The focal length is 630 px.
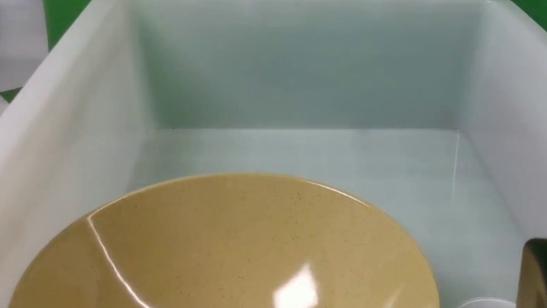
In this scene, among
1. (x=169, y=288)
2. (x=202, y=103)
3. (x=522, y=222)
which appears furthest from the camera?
(x=202, y=103)

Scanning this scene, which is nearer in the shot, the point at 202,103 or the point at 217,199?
the point at 217,199

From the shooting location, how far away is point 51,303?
1.175ft

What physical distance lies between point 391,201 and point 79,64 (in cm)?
27.5

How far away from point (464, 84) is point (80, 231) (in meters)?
0.398

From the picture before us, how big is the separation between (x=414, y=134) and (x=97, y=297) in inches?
14.84

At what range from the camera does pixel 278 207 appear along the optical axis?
0.436 metres

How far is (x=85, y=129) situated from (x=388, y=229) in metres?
0.237

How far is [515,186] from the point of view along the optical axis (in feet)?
1.733

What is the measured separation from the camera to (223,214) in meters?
0.438

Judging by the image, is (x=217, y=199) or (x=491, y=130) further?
(x=491, y=130)

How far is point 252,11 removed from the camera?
1.940 feet

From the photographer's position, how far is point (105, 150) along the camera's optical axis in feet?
1.713

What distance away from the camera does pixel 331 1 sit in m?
0.583

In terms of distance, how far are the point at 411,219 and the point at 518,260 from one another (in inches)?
3.61

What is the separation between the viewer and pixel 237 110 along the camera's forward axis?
0.651 m

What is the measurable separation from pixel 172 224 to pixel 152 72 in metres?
0.242

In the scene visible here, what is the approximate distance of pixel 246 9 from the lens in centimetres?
59.0

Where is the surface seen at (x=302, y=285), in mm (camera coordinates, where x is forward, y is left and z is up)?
(410, -19, -84)

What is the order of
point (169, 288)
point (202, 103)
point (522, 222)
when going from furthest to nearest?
point (202, 103)
point (522, 222)
point (169, 288)

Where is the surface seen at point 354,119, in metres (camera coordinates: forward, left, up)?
(0.651, -0.084, 0.036)

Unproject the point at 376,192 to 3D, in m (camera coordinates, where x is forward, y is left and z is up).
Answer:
(0.561, -0.092, -0.035)

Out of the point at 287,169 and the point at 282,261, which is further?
the point at 287,169
